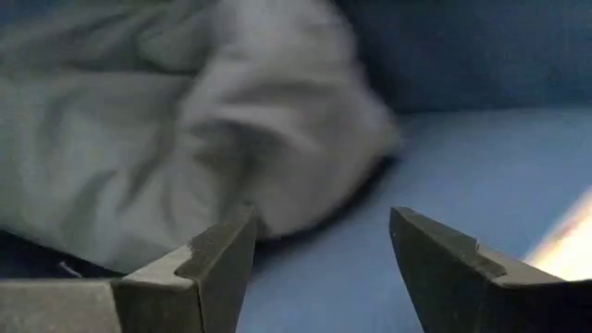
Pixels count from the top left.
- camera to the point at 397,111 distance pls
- 12.0 inches.
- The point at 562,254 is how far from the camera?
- 4.9 inches.
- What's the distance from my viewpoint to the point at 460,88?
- 8.9 inches.
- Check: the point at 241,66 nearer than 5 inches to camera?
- No.
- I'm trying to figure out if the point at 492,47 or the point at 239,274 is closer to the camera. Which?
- The point at 239,274.
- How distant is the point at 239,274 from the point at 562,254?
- 5.3 inches.
